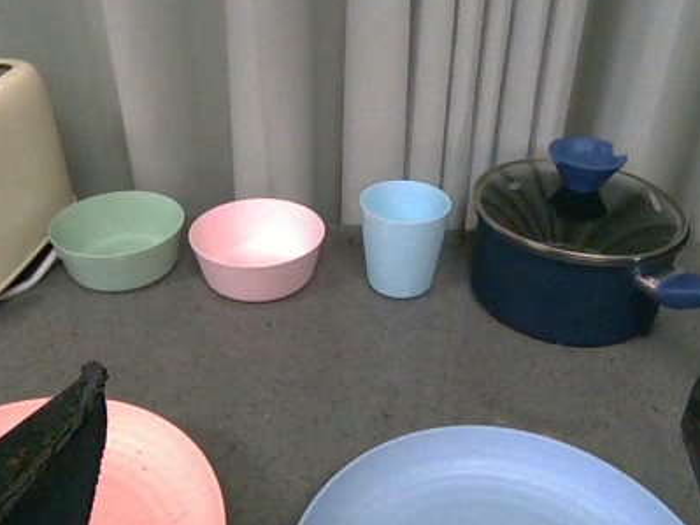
In standard image coordinates, is the x value of the pot @ 578,251 less than half the image width? Answer: No.
Reading the photo left to right like a line of English text, do you come to the pink plate @ 165,515 after or before the photo's centre? Answer: Before.
Within the frame, could more equal-width items be lined up side by side to the left of the pot @ 578,251 than to its right? Answer: Yes.
